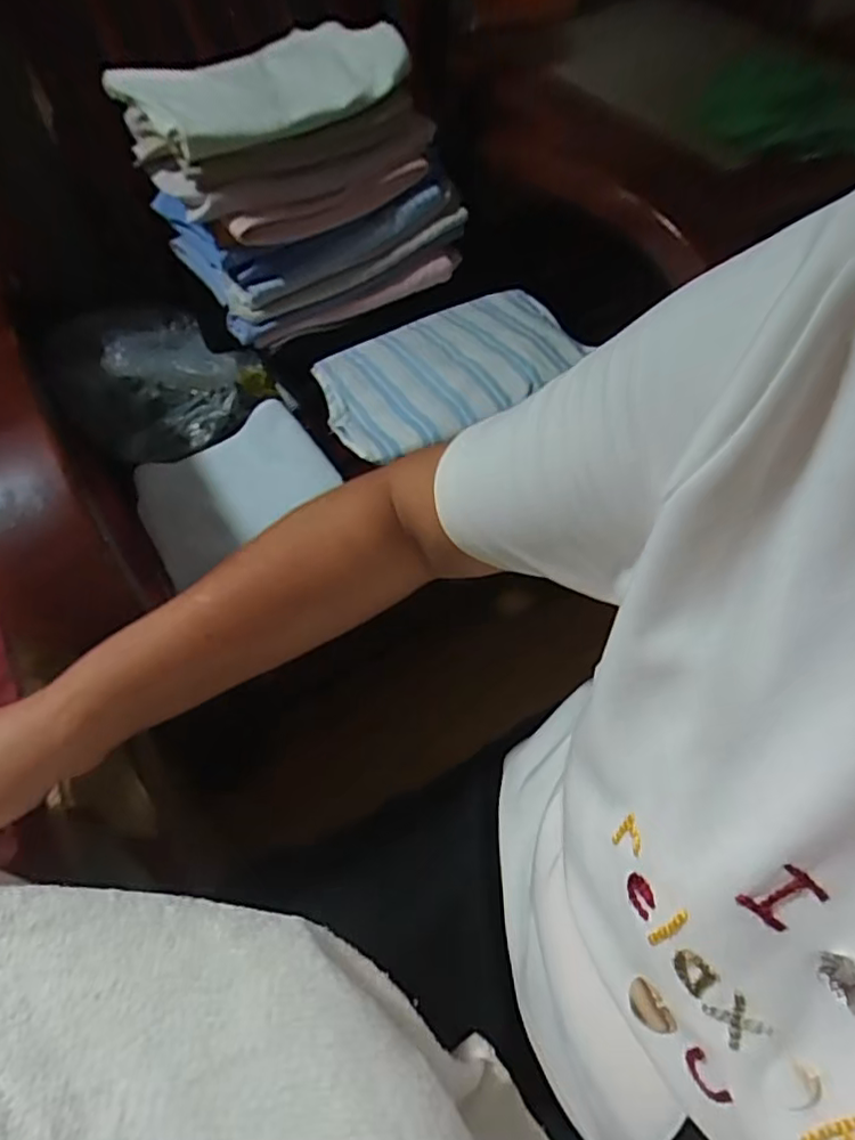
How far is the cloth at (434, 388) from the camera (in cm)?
70.7
